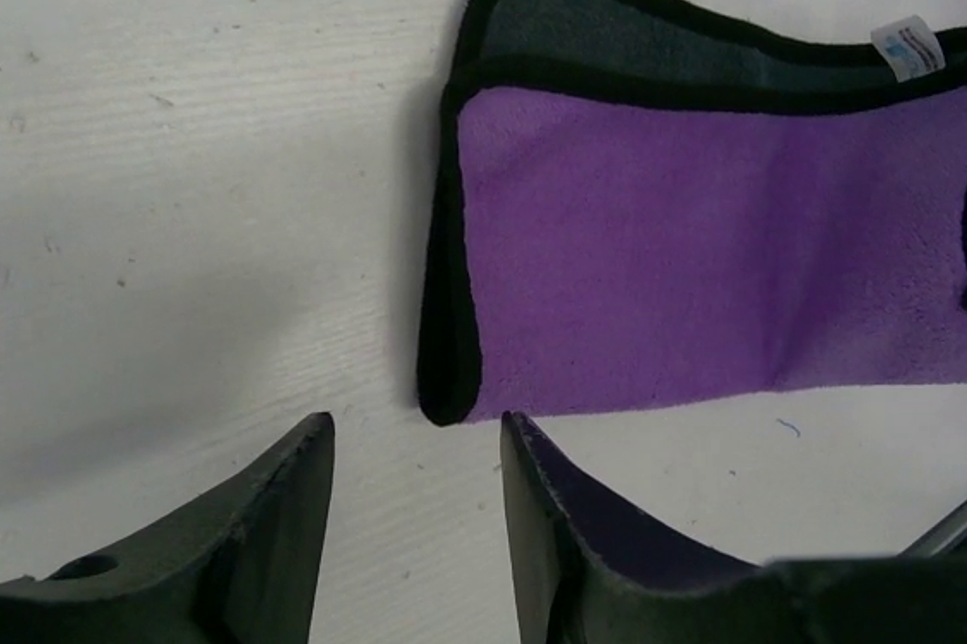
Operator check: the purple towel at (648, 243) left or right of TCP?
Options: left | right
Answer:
right
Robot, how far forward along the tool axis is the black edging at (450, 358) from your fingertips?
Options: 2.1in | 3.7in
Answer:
2.1in
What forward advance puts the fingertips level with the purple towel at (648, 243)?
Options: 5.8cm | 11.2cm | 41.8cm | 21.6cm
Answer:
11.2cm
